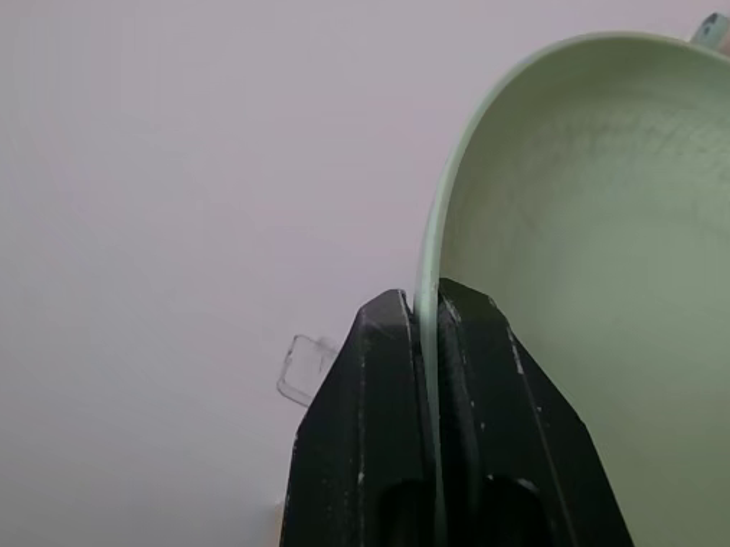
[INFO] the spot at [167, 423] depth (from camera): 83 centimetres
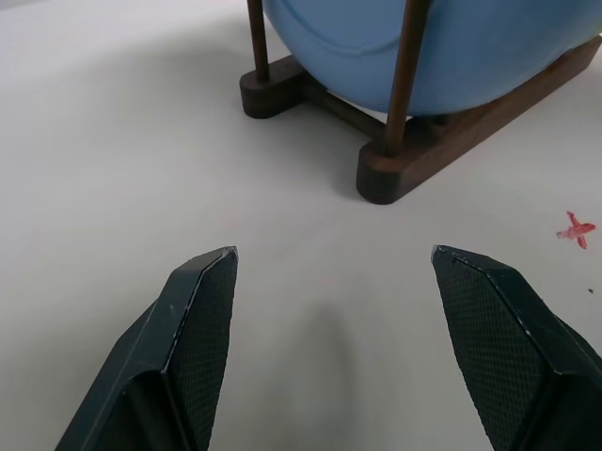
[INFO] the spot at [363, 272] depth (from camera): 14 centimetres
